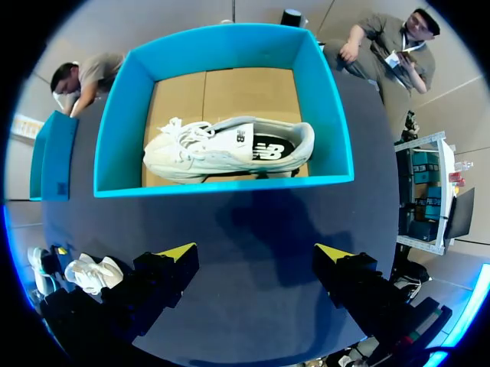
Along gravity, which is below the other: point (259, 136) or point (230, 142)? point (259, 136)
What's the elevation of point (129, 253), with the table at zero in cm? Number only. 0.0
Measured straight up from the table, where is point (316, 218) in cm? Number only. 0.0
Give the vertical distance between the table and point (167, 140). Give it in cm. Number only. 6.9
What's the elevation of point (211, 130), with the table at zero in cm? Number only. 9.7
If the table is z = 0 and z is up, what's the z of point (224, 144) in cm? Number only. 10.1
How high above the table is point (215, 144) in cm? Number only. 9.7
